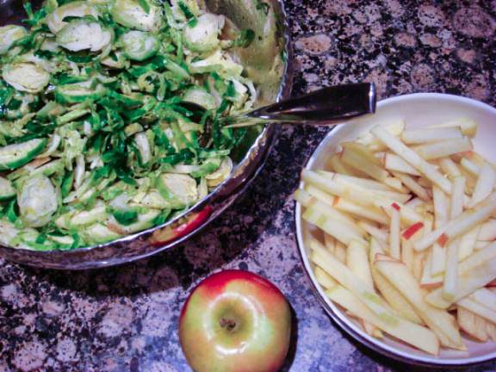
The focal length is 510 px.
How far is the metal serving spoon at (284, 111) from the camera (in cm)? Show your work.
Edge pixels: (194, 121), (377, 101)
Physical size across the line of sight: about 10.9 cm
Size in pixels = sqrt((377 - 194)^2 + (121 - 101)^2) = 184 px
Depth = focal length * physical size / size in pixels = 510 * 10.9 / 184 = 30.2 cm
